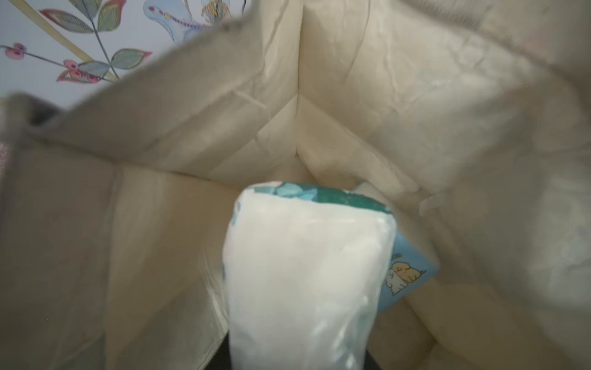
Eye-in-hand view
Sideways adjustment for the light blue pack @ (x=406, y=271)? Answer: 10.4 centimeters right
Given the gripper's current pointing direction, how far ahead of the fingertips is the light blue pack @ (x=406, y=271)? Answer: 7.2 centimeters
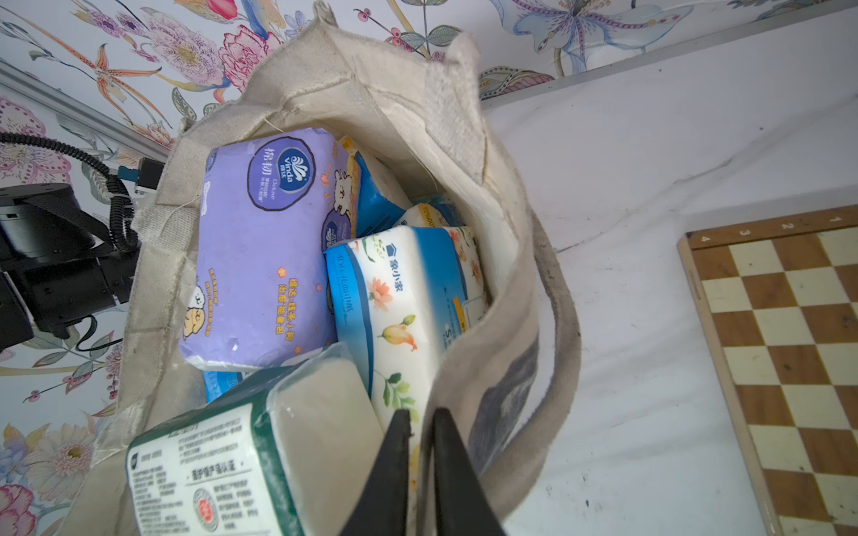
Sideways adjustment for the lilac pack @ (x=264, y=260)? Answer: 8.7 centimeters left
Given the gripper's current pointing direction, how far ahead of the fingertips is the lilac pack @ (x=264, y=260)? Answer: 8.6 centimeters
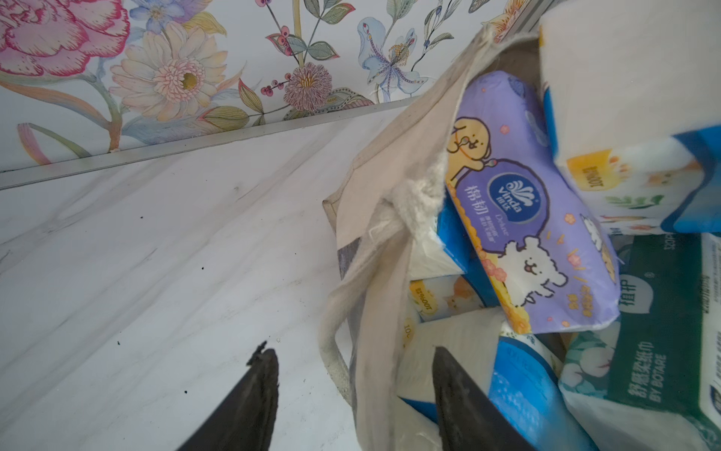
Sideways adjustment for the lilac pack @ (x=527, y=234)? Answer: 8.9 centimeters right
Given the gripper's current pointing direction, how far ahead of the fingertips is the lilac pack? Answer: 5.2 centimeters
